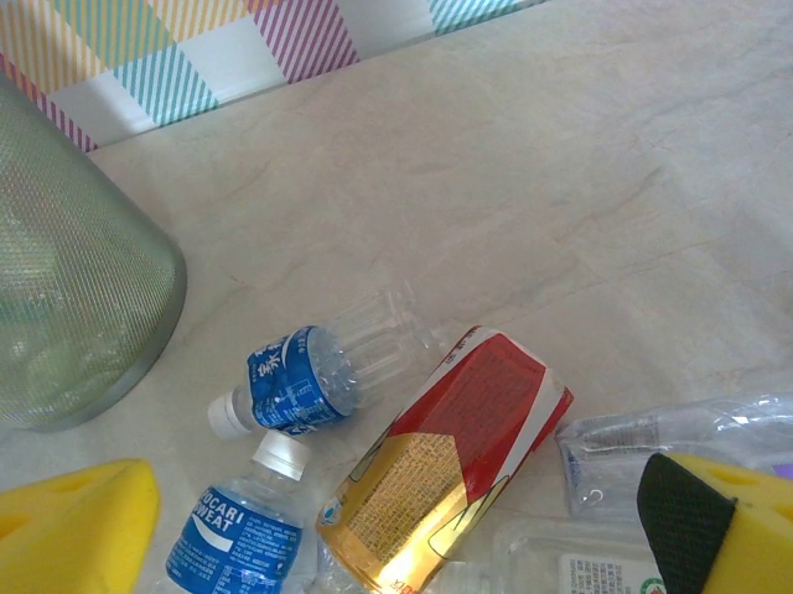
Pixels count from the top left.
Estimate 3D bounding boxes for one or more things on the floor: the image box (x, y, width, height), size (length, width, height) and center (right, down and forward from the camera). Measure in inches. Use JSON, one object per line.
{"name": "clear plastic bottle", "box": [208, 283, 232, 156], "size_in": [6.2, 3.1, 2.5], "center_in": [-1.8, 1.7, 12.5]}

